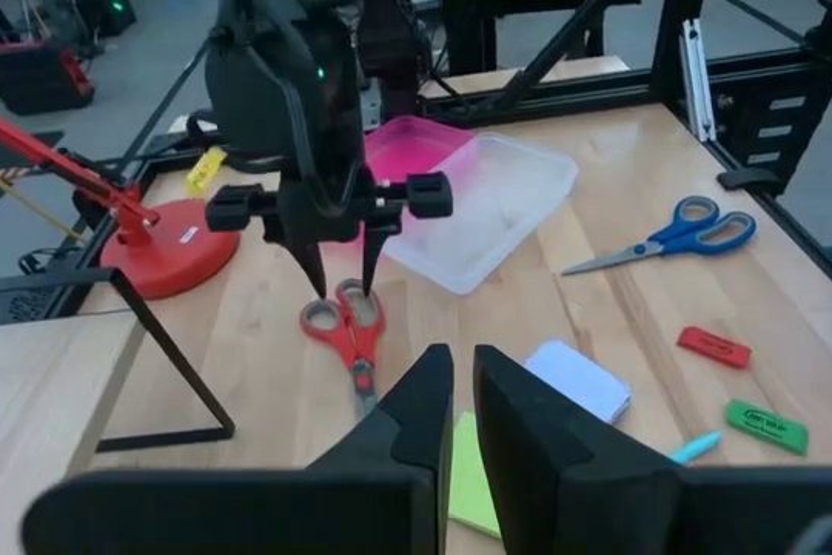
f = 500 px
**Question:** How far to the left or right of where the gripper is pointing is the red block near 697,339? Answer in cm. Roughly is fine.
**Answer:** Right: 21 centimetres.

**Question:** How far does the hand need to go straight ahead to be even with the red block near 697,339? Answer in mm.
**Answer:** Around 259 millimetres.

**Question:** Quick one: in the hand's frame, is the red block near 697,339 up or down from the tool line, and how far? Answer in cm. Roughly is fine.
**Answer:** Down: 12 centimetres.

